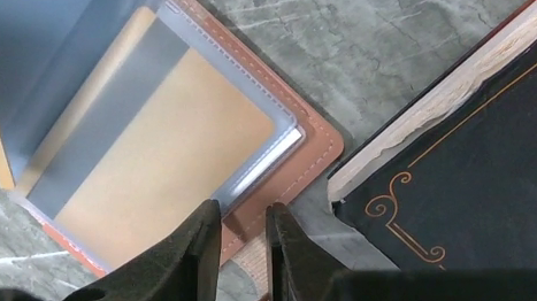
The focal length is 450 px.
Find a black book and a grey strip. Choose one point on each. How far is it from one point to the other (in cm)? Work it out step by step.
Black book: at (493, 174), depth ~ 12.1 cm
Grey strip: at (161, 48), depth ~ 13.8 cm
Offset across the image ~ 10.0 cm
Depth offset = 13.8 - 12.1 = 1.7 cm
Total distance = sqrt(offset across the image**2 + depth offset**2) = sqrt(10.0**2 + 1.7**2) = 10.1 cm
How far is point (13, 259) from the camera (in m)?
0.190
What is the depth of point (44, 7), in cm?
13.7
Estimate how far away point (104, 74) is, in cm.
14.5
